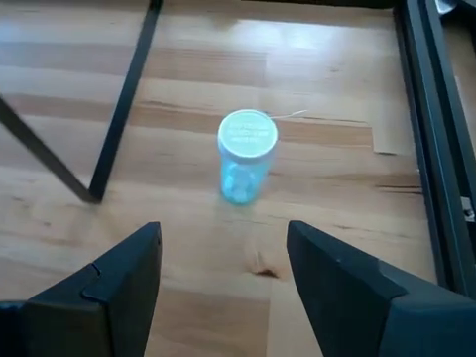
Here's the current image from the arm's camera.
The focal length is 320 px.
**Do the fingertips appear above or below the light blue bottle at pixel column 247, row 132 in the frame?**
Below.

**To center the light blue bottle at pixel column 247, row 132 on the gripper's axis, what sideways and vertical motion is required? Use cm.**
Right: 1.1 cm, up: 2.4 cm.

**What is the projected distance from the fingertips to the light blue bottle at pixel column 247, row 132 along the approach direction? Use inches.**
About 1.9 in.

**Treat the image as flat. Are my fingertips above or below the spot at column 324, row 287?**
Above.

